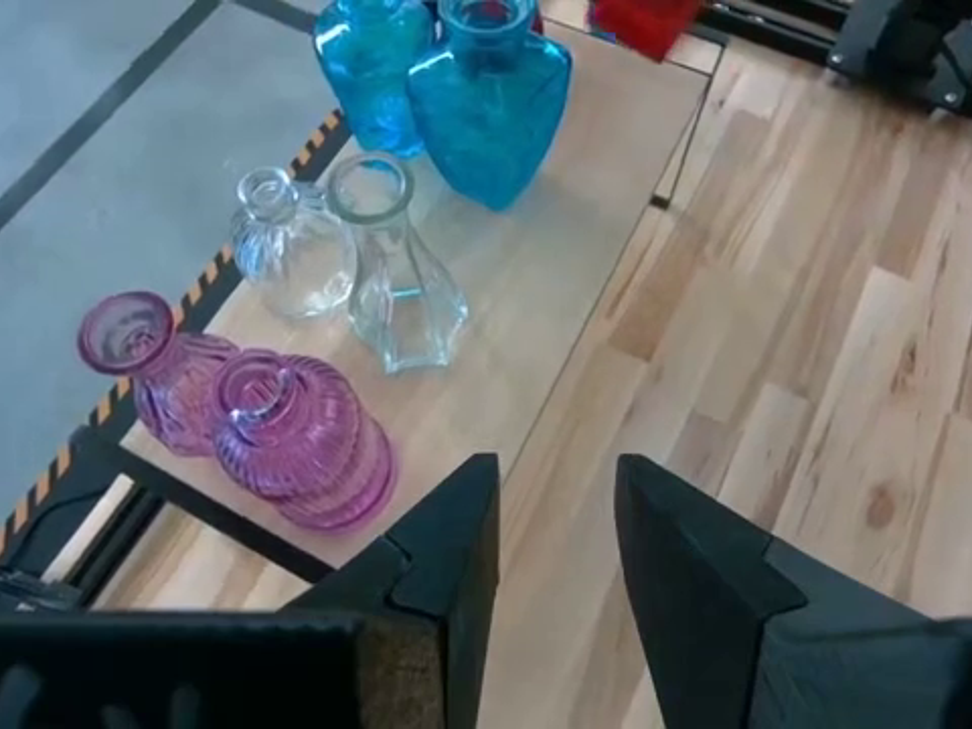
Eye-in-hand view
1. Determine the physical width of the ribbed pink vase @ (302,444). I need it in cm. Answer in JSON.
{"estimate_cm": 5.5}
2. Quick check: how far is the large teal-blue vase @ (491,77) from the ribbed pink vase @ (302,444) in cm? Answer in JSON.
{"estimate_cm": 20.5}
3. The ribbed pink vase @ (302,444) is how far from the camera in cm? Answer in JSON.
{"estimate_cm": 25.0}
